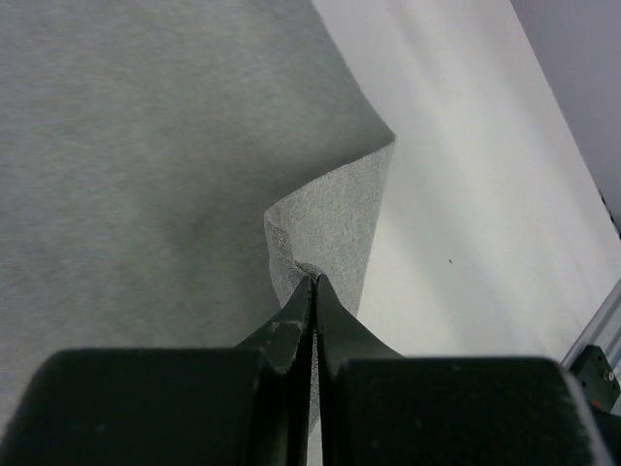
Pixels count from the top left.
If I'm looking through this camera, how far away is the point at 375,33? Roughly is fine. 33 cm
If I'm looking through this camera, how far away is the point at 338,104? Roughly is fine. 30 cm
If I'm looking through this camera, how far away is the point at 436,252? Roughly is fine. 33 cm
